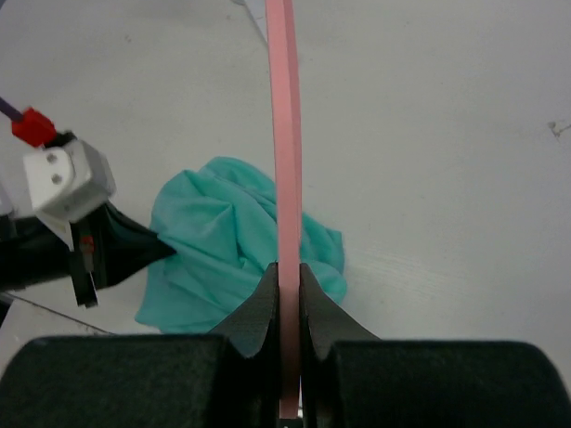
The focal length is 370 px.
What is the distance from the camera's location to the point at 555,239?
447 millimetres

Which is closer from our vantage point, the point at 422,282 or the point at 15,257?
the point at 15,257

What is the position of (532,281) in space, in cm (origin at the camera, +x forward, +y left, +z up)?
(43.7, -30.4, -8.3)

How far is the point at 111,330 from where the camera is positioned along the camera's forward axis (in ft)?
1.628

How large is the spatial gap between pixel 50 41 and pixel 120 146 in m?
0.287

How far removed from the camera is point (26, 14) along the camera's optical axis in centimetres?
71.0

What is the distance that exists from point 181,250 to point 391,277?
26.0cm

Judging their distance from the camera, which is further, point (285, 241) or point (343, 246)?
point (343, 246)

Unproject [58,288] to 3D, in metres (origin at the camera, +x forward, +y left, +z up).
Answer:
(0.528, 0.328, -0.107)

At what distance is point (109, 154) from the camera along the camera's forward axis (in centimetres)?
58.4

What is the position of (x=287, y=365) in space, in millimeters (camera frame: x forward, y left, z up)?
(109, -1, -45)

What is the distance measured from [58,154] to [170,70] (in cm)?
42.5

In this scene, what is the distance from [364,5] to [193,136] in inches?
14.01

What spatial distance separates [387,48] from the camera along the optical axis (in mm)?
567

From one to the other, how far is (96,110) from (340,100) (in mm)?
405

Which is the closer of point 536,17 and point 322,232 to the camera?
point 322,232

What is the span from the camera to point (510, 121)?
1.648 ft

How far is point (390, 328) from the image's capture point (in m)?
0.446

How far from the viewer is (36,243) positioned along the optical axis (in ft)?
0.940

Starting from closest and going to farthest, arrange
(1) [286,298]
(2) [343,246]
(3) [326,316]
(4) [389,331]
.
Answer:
(3) [326,316]
(1) [286,298]
(4) [389,331]
(2) [343,246]

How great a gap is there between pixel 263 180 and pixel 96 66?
392mm

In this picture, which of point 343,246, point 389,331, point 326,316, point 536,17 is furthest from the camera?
point 536,17

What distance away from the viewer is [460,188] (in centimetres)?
48.5
